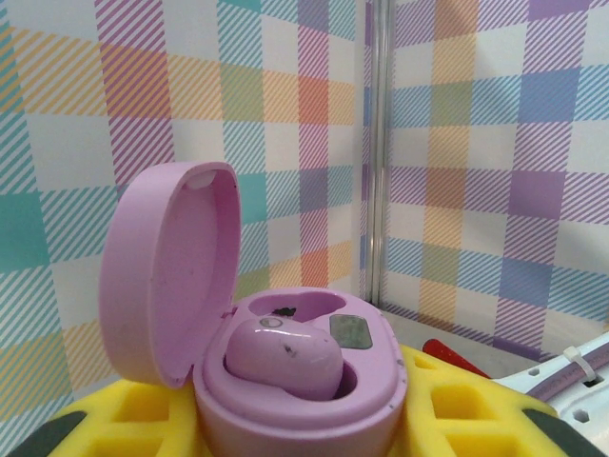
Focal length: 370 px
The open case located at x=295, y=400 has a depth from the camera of six centimetres.
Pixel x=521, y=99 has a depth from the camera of sixty-nine centimetres.
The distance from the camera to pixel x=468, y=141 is seventy-seven centimetres.
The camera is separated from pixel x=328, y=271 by eighty-six centimetres.
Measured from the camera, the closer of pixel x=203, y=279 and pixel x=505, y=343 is pixel x=203, y=279.
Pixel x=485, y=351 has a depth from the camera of seventy-one centimetres.
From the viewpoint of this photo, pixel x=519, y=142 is seventy-one centimetres away.
